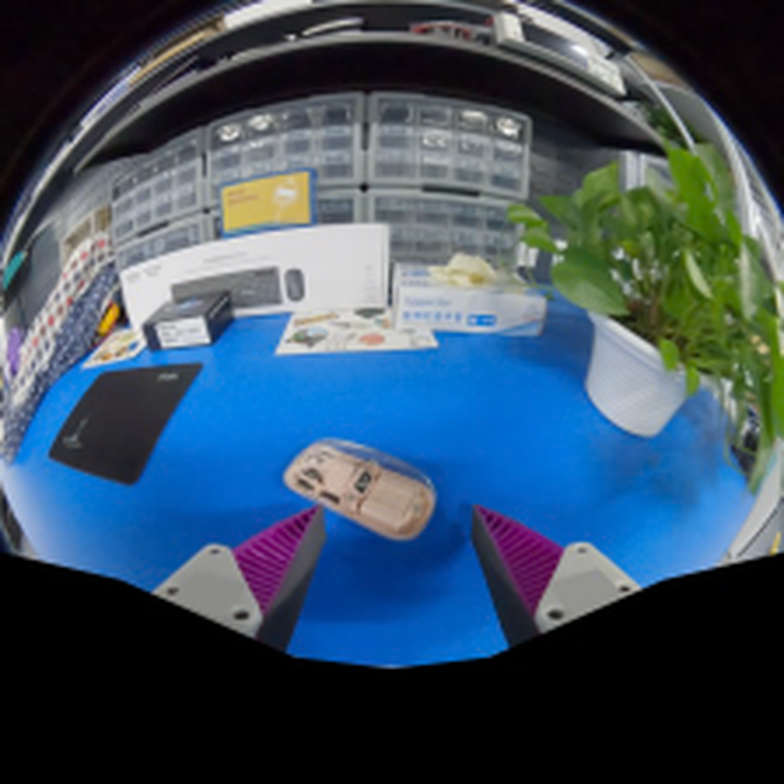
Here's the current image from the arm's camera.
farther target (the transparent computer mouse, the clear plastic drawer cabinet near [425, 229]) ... the clear plastic drawer cabinet
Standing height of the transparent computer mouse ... 1.6 cm
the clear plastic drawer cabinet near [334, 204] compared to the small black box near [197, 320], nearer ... the small black box
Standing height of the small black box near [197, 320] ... 5.4 cm
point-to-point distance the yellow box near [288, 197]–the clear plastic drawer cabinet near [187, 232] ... 24.1 cm
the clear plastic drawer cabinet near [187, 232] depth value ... 41.6 cm
